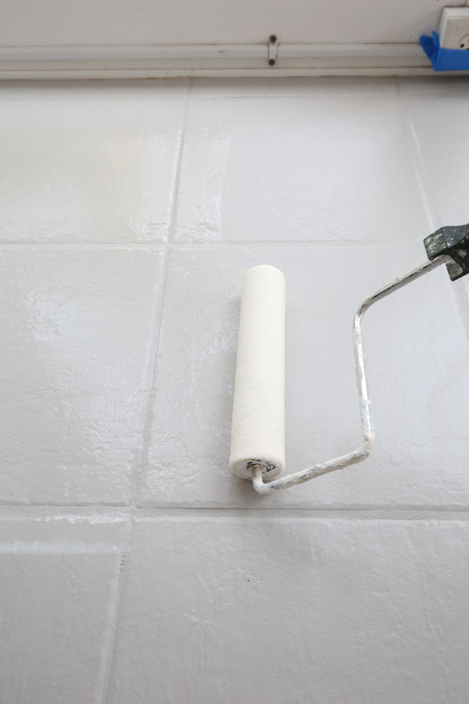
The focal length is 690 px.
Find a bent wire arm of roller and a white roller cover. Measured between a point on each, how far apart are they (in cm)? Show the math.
Bent wire arm of roller: at (363, 396), depth ≈ 51.8 cm
White roller cover: at (259, 374), depth ≈ 54.7 cm
Difference in the image plane ≈ 7.8 cm
Depth difference = 54.7 − 51.8 = 2.9 cm
Distance = √(difference in the image plane² + depth difference²) = √(7.8² + 2.9²) = 8.3 cm
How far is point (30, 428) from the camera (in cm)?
58.2
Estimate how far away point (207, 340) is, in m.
0.628
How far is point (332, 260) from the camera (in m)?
0.682
